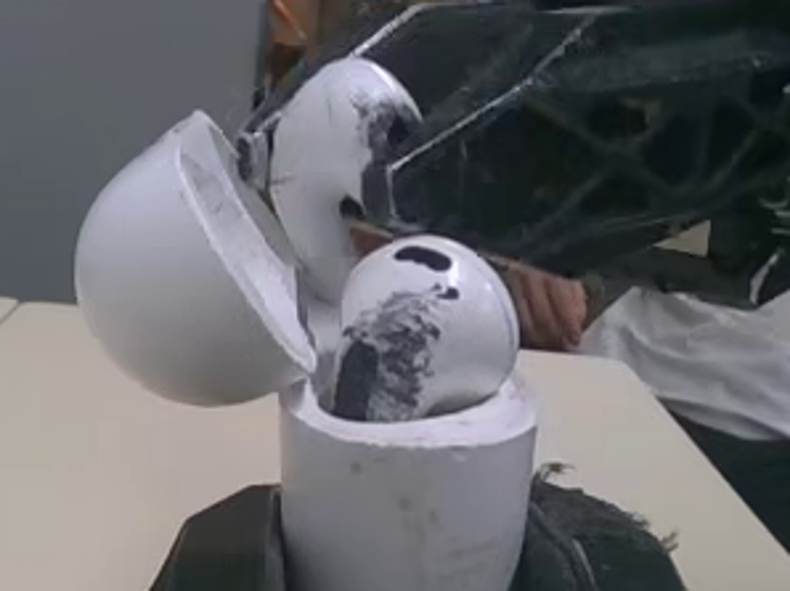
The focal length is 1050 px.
the white earbud near x=428, y=348 measured width (mm) ... 13
distance from camera to the white earbud near x=428, y=348 (mm) ... 76
